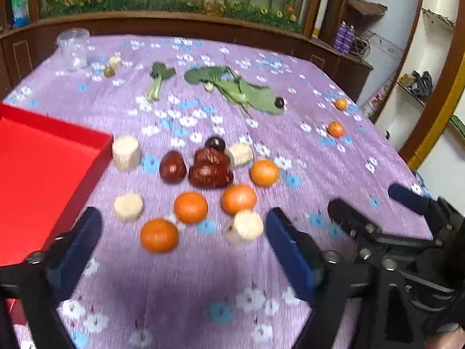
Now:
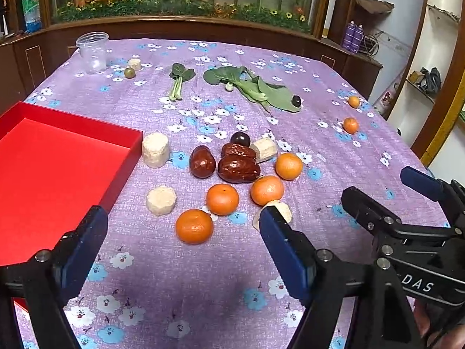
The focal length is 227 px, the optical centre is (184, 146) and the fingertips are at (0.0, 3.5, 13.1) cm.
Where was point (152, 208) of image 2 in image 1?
[119, 215]
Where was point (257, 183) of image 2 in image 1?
[229, 191]
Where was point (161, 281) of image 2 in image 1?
[125, 289]
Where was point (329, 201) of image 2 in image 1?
[307, 211]
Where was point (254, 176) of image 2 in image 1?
[227, 183]
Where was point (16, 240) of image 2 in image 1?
out of view
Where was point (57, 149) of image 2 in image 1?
[31, 151]
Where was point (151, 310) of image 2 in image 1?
[115, 318]
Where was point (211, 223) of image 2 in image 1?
[177, 232]
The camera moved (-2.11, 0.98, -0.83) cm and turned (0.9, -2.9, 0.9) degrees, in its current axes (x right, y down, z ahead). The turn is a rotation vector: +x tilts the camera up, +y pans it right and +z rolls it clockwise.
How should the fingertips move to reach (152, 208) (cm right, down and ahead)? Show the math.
Same point in image 1: (119, 215)
Lens distortion: too large to triangulate
Depth by eye ≈ 22.2 cm
Right of the camera ≈ -3.2 cm
Down from the camera ≈ 6.3 cm
Offset = (right, down, depth) - fingertips = (-3.2, 6.3, 22.2) - (0.0, 3.5, 13.1) = (-3.2, 2.8, 9.1) cm
Between the fingers? no
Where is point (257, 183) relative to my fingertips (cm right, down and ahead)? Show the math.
Same point in image 1: (229, 191)
Lens distortion: too large to triangulate
Depth by eye ≈ 23.4 cm
Right of the camera ≈ 7.9 cm
Down from the camera ≈ 4.0 cm
Offset = (right, down, depth) - fingertips = (7.9, 4.0, 23.4) - (0.0, 3.5, 13.1) = (7.9, 0.5, 10.3) cm
Between the fingers? no
